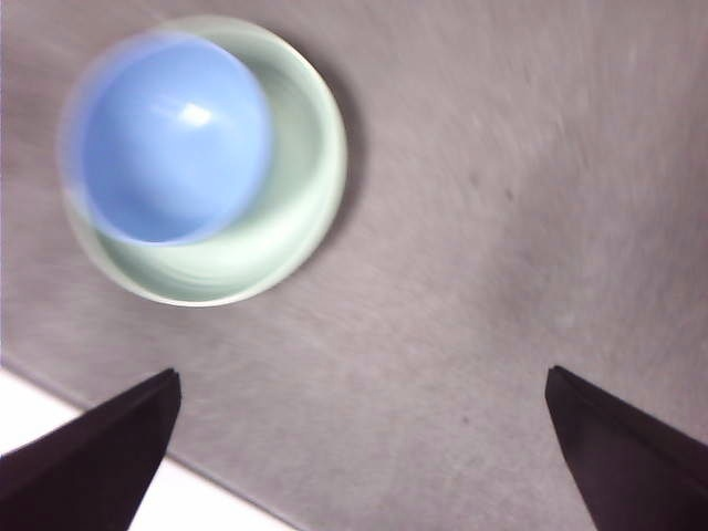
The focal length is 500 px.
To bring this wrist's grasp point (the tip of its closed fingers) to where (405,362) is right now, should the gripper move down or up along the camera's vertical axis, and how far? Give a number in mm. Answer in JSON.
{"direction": "down", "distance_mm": 35}

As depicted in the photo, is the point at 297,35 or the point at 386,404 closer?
the point at 386,404

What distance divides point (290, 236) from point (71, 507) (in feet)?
0.87

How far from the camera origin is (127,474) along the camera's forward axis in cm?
10.1

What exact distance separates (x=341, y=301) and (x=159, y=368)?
140 millimetres

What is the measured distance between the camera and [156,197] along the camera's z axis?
0.35 metres

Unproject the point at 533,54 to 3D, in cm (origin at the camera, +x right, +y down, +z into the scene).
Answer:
(11.6, -14.2, 34.0)

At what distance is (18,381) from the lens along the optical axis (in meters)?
0.38

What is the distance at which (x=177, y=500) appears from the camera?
340 millimetres

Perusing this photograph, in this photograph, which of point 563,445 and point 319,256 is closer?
point 563,445

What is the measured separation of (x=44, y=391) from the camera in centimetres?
37.0

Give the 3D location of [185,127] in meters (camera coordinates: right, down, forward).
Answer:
(-0.128, -0.099, 0.361)

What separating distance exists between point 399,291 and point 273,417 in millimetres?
120

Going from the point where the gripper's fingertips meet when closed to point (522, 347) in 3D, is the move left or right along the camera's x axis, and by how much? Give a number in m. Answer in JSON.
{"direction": "right", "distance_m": 0.100}

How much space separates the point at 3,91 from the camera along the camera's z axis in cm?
41.0

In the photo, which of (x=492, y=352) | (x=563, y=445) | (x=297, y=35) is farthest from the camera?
(x=297, y=35)

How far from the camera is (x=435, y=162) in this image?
0.34m

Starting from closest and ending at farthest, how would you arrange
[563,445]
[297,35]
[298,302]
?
[563,445], [298,302], [297,35]

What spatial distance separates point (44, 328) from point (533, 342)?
351 mm

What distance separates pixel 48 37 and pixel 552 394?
0.47m

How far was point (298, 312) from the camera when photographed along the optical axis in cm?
34.3

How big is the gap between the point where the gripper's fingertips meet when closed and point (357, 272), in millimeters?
217

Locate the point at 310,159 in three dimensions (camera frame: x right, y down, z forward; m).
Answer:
(-0.036, -0.072, 0.345)

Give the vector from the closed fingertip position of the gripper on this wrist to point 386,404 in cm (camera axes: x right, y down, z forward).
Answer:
(1.4, 6.2, 20.2)

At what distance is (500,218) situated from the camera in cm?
32.9

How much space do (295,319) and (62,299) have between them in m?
0.18

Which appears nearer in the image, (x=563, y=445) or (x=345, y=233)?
(x=563, y=445)
